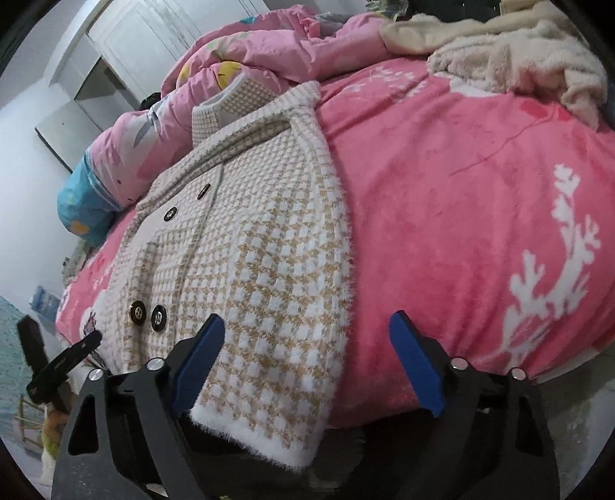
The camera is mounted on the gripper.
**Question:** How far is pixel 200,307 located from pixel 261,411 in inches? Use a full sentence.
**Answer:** Going straight from pixel 200,307 to pixel 261,411 covers 4.1 inches.

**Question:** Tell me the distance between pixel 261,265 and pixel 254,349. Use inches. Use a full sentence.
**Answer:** The Euclidean distance from pixel 261,265 to pixel 254,349 measures 2.1 inches.

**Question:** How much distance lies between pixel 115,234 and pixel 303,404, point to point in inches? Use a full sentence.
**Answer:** The segment joining pixel 115,234 and pixel 303,404 has a length of 32.8 inches.

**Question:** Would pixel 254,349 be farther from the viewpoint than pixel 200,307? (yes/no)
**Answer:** No

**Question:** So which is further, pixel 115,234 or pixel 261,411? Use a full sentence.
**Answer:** Of pixel 115,234 and pixel 261,411, the more distant from the viewpoint is pixel 115,234.

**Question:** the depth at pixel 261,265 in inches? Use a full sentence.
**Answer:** Measured from the camera, pixel 261,265 is 5.9 inches away.

